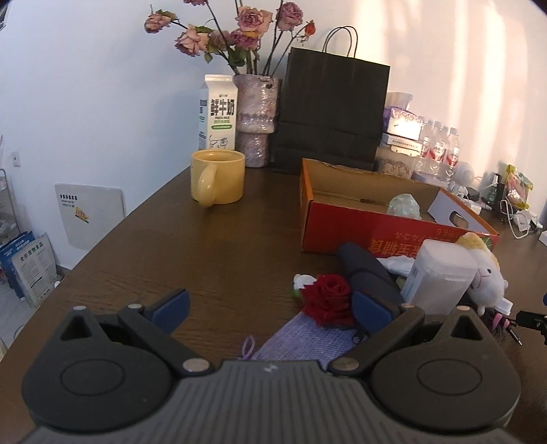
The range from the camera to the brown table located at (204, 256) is 30.5 cm.
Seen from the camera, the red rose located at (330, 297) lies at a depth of 21.1 cm.
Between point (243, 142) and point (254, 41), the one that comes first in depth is point (254, 41).
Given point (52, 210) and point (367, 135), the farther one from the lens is point (52, 210).
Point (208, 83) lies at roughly 51.4 cm from the camera.
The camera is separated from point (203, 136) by 57.5 cm.
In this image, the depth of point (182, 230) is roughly 35.3 cm.
